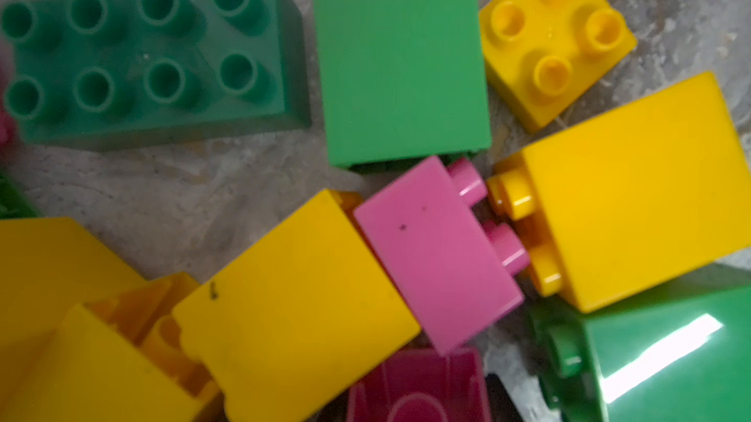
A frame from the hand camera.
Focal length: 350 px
Moving the yellow lego at (628, 199) over to the small yellow square plastic brick at (299, 317) requires a horizontal shift in the frame to the left.
The vertical direction in the picture that takes the small yellow square plastic brick at (299, 317) to the yellow lego at (628, 199) is up.
